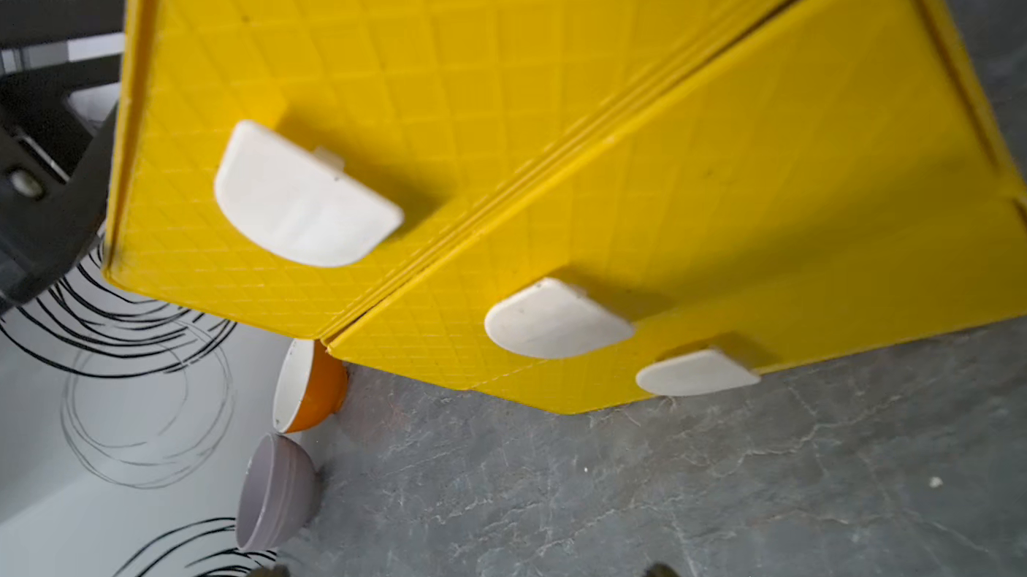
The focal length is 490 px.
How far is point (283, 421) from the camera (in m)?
0.571
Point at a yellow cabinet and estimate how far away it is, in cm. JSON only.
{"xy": [456, 26], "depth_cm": 7.5}
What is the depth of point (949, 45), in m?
0.071
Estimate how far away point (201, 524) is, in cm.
63.5
